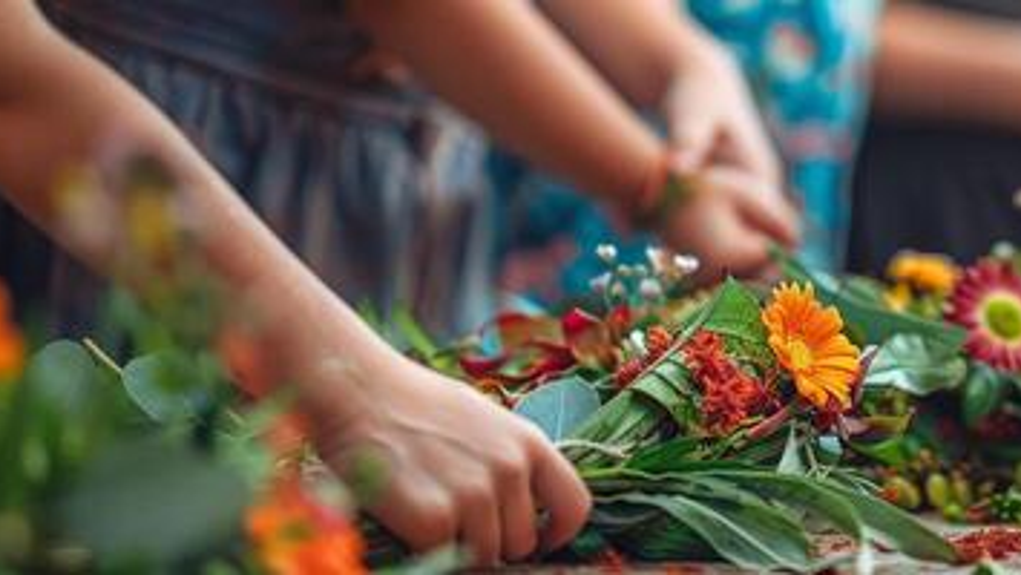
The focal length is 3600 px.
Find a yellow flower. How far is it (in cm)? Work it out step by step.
Position in the image: (812, 346)
Edges: (780, 286), (844, 409)
Span in the image = sqrt((844 - 780)^2 + (409 - 286)^2) = 139 px
True span ≈ 6.2 cm
Distance = focal length * true span / span in the image = 3600 * 6.2 / 139 = 160.6 cm
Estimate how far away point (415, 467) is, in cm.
144.2
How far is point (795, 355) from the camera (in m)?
1.590
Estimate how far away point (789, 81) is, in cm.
255.5
